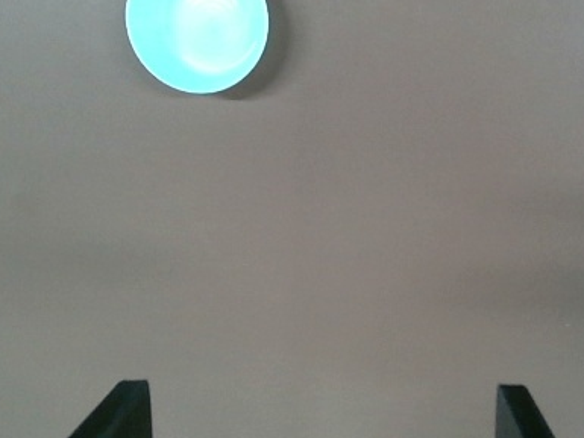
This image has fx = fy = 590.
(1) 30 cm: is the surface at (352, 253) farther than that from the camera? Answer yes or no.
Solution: Yes.
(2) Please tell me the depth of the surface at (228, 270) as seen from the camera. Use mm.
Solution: Roughly 591 mm.
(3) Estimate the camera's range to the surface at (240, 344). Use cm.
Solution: Roughly 61.1 cm.
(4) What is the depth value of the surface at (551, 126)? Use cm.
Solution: Roughly 50.0 cm.
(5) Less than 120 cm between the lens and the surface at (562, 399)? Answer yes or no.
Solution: Yes.
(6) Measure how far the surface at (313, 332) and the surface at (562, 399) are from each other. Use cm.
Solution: Roughly 25.9 cm.
